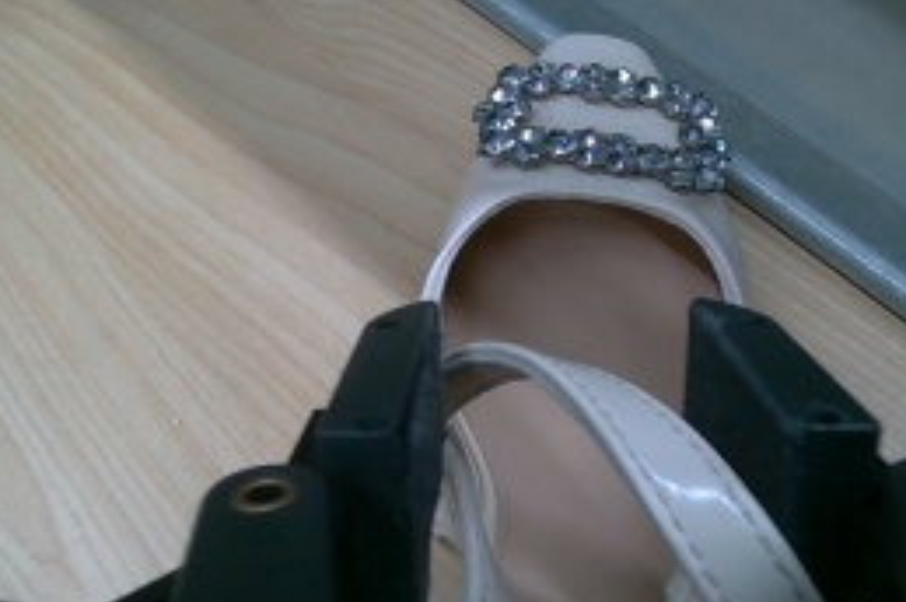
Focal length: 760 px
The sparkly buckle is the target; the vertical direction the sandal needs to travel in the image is up.
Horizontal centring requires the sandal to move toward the left.
